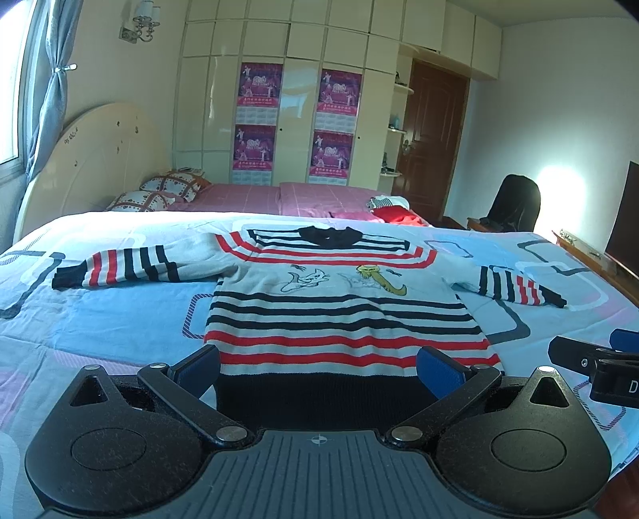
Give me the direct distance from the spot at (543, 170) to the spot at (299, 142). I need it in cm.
Approximately 244.3 cm
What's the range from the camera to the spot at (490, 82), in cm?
Approximately 264.1 cm
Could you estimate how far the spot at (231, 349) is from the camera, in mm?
Approximately 341 mm
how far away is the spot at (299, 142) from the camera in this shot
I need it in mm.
Approximately 2696 mm
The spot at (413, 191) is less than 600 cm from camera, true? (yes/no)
Yes
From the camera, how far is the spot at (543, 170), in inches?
Approximately 86.5 in
